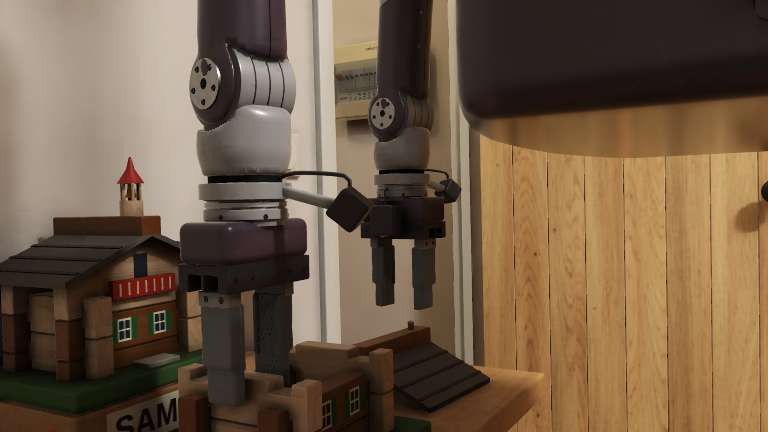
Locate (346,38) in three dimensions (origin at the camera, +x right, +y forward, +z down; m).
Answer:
(-0.130, 2.265, -0.614)

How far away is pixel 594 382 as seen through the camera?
1694 millimetres

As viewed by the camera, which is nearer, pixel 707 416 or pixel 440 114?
pixel 707 416

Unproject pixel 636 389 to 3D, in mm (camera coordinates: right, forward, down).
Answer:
(631, 1637, 433)

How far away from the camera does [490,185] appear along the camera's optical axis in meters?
1.834

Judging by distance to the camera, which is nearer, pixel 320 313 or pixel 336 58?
pixel 320 313

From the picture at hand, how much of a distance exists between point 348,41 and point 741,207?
1.344 meters

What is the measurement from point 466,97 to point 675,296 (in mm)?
1461

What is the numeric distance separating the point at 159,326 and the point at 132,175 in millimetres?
154

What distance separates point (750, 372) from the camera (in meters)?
1.498

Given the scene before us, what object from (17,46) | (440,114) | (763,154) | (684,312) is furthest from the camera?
(440,114)

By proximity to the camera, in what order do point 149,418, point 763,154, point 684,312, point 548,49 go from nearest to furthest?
1. point 548,49
2. point 149,418
3. point 763,154
4. point 684,312

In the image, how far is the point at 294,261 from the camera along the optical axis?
0.515 meters

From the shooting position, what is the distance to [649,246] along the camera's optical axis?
1.609 metres

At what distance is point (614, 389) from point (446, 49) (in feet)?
3.694

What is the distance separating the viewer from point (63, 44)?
73.2cm

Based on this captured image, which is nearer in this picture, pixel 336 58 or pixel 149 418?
pixel 149 418

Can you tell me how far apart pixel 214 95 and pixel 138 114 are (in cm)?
40.4

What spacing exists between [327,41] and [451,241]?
1061mm

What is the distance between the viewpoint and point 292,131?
1.096m

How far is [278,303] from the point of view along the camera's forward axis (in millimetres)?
515

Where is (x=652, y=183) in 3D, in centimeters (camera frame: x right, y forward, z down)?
(65.6, 160.0, -7.9)

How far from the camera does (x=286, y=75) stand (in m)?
0.491
